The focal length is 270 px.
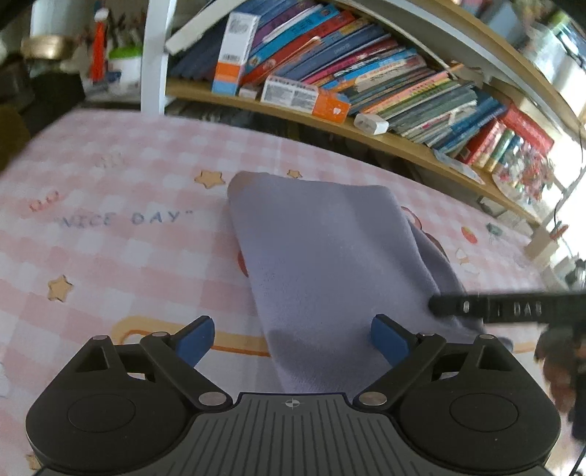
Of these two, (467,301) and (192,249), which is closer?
(467,301)

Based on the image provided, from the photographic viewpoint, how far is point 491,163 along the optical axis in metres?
0.548

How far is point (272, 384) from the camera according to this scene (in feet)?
0.564

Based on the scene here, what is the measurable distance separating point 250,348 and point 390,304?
0.343 feet

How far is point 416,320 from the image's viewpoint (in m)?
0.179

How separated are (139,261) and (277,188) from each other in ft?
0.438

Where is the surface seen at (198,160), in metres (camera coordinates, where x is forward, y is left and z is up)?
(0.317, 0.121, 0.117)

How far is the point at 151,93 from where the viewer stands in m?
0.352

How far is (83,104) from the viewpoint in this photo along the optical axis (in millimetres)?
371

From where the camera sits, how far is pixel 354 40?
0.355 metres

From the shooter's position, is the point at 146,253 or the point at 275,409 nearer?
the point at 275,409

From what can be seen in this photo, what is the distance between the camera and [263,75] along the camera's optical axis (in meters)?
0.408

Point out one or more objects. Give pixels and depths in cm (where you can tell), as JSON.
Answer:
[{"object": "pink checked table", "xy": [121, 256], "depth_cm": 20.0}, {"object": "cloth", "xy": [330, 264]}]

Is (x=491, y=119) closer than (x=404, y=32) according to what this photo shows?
No

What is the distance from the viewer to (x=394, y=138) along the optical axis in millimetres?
466

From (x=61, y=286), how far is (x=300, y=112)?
413 mm

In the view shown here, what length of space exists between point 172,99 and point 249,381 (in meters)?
0.471

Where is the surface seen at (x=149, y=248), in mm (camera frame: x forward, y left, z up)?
(215, 126, 4)
